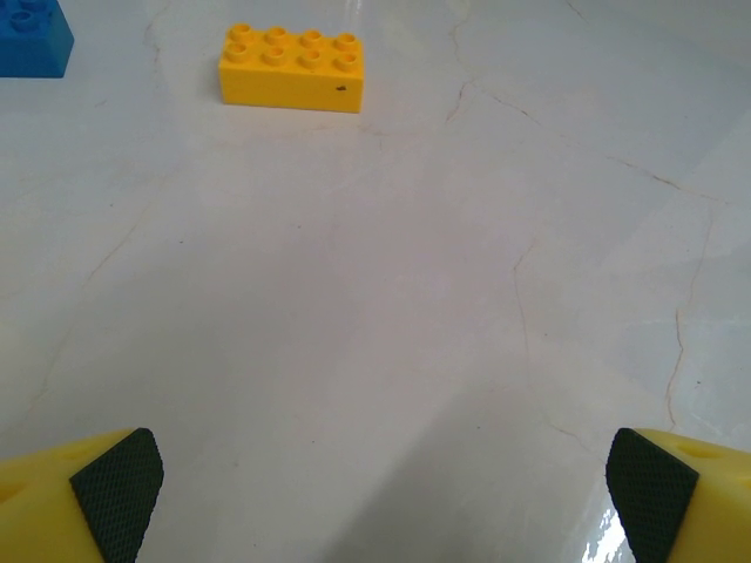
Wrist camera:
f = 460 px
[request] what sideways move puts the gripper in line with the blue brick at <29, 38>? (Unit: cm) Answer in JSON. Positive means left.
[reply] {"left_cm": 14.8}
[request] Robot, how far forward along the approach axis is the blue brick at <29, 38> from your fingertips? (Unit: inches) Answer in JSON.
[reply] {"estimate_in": 5.8}
